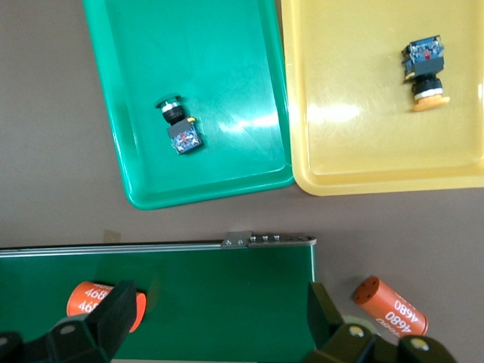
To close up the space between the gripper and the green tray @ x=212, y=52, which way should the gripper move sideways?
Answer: left
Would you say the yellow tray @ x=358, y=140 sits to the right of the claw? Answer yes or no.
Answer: yes
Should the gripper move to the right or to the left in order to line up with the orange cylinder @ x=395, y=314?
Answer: right
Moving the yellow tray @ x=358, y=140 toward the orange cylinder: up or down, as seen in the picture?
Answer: down
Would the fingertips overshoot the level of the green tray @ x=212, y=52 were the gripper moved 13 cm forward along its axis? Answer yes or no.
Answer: no
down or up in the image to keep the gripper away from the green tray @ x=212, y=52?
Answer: down
